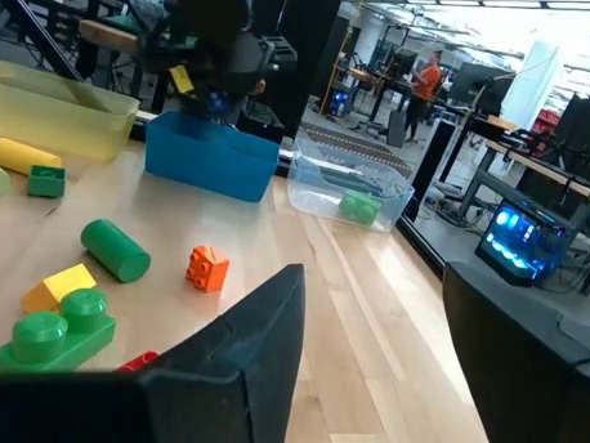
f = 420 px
Q1. If this photo were flipped vertically, top to bottom, would the small orange brick at (208, 267) be on the right or left side of the yellow cube at (43, 300)?
A1. right

Q2. If the green block at (48, 178) had been mistakenly moved to exactly where the small orange brick at (208, 267) is, which way would it need to go back in the image, right or left?
A2. left

